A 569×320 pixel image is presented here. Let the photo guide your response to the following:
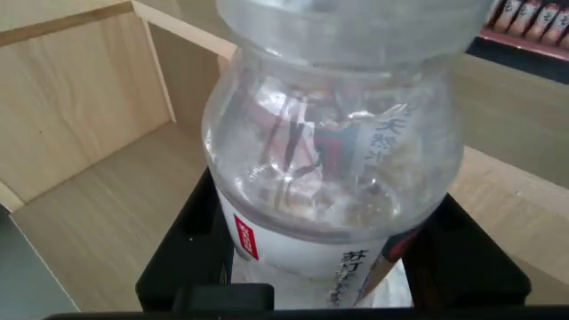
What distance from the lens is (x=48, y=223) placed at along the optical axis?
471 mm

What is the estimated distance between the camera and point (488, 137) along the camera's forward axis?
26.4 cm

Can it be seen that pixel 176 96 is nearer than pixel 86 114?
No

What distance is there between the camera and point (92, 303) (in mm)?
392

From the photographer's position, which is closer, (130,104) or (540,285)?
(540,285)

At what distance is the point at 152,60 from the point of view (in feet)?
1.80

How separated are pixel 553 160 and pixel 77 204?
2.121ft

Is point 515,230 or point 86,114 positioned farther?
point 86,114

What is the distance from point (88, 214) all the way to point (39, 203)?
9.7 cm

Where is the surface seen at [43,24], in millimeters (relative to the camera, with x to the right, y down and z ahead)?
(-340, -192, 405)

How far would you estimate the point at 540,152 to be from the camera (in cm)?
25.6

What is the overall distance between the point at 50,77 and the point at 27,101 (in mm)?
49

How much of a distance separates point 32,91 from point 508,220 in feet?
2.35

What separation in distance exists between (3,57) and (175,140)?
28.7cm

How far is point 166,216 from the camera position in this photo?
1.599ft

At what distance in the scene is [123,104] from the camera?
55.5cm

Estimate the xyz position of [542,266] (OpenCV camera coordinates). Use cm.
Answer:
(36.3, 14.9, 40.7)

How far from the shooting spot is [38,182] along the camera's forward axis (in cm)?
50.2

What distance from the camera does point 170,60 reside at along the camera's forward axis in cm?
57.6

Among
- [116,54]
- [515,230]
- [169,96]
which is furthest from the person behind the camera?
[169,96]

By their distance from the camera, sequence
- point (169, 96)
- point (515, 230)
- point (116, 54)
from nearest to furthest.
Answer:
point (515, 230), point (116, 54), point (169, 96)

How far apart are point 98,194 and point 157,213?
0.406 ft

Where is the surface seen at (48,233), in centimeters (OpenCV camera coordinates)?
(-37.8, 11.6, 46.0)
